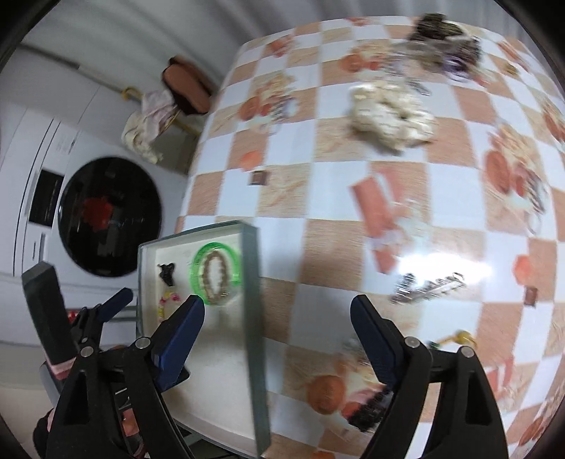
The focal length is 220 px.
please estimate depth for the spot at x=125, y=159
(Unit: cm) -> about 69.9 cm
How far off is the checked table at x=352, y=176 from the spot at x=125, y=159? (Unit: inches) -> about 35.6 in
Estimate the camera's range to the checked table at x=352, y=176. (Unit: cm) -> about 21.0 cm
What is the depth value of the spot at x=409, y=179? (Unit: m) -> about 0.181 m
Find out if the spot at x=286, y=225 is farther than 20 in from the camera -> no
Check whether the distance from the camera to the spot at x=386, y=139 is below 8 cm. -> no
